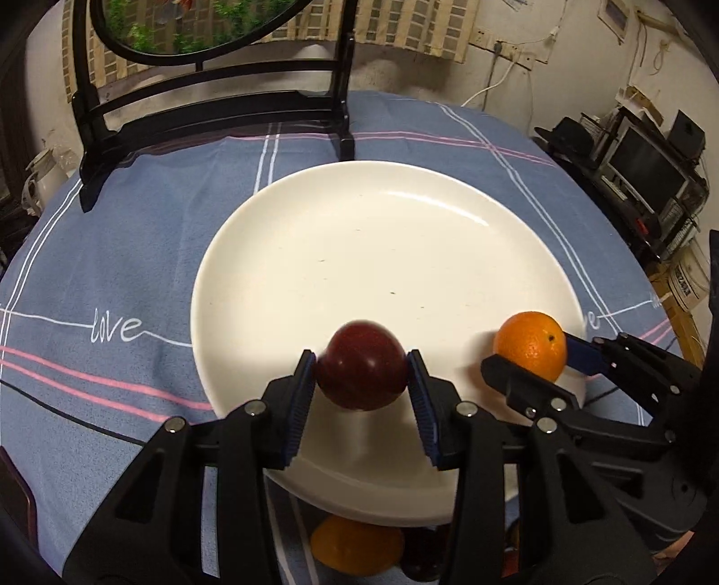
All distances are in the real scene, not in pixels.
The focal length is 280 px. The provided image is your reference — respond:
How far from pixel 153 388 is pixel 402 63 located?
41.85 inches

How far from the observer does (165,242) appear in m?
0.180

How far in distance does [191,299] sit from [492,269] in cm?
22.3

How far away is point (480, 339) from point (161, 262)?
0.766 feet

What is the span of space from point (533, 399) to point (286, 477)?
0.105 meters

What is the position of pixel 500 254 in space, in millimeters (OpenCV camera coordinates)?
(117, -26, 208)

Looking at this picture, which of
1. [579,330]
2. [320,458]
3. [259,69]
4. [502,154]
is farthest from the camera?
[502,154]

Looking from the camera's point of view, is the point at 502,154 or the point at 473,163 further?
the point at 502,154

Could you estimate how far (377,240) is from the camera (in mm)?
203

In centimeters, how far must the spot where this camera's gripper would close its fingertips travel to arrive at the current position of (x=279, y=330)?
5.0

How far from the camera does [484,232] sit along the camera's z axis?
217 mm

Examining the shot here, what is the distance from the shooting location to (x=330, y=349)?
10.7 cm

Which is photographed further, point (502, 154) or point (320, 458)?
point (502, 154)

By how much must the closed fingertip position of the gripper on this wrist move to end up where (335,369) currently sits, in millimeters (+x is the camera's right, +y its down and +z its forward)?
(-9, -2, -28)

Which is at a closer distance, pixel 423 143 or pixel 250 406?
pixel 250 406

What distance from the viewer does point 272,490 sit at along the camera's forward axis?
10.3cm

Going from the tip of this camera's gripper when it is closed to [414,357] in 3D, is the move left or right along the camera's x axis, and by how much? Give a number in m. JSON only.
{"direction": "right", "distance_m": 0.023}

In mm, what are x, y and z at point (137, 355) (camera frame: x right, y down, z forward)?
(-129, 41, 119)

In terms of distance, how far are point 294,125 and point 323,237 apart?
239mm

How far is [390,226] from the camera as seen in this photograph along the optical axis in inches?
8.39

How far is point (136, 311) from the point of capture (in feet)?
0.452

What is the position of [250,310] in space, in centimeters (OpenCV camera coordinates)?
(-6.2, 1.4, 14.9)

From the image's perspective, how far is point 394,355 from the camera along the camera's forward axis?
0.361 feet

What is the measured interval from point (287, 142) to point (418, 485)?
13.83 inches

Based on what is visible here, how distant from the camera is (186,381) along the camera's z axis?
127 mm

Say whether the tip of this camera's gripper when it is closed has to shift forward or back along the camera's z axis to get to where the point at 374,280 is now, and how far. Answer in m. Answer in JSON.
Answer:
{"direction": "forward", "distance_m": 0.052}

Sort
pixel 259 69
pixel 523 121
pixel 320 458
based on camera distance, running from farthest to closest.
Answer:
pixel 523 121
pixel 259 69
pixel 320 458
